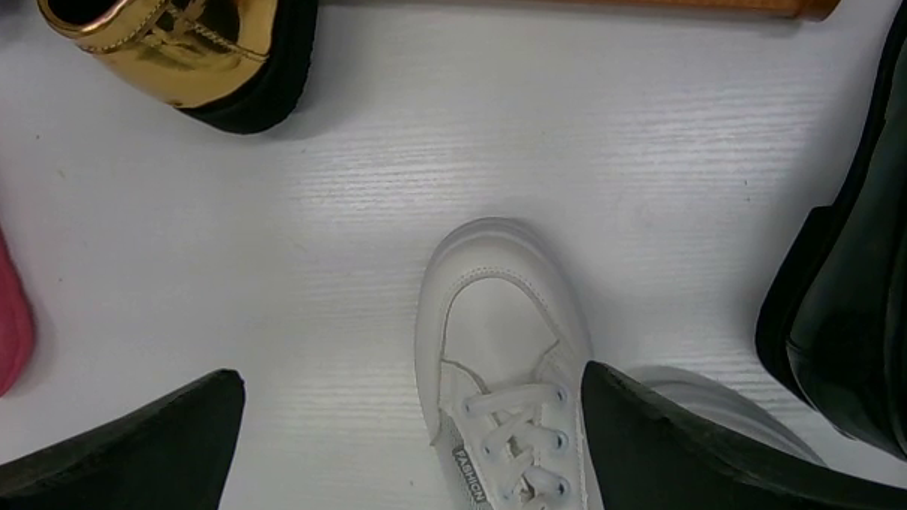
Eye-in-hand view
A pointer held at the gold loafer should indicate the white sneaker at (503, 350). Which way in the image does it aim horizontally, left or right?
right
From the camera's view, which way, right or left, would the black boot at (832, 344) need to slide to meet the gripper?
left
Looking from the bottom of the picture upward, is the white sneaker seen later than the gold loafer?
no
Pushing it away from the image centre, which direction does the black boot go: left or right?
right
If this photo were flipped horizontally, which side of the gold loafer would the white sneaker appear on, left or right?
left
